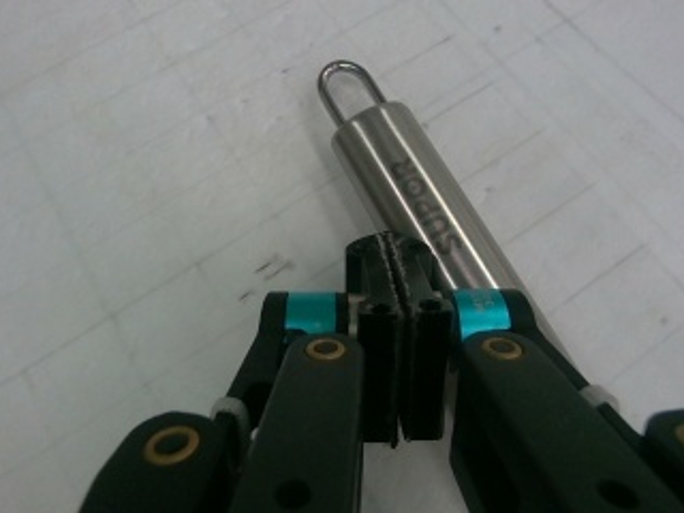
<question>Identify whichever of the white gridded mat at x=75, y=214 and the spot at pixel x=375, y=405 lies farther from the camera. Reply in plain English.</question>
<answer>Of the pair the white gridded mat at x=75, y=214 and the spot at pixel x=375, y=405, the one farther out is the white gridded mat at x=75, y=214.</answer>
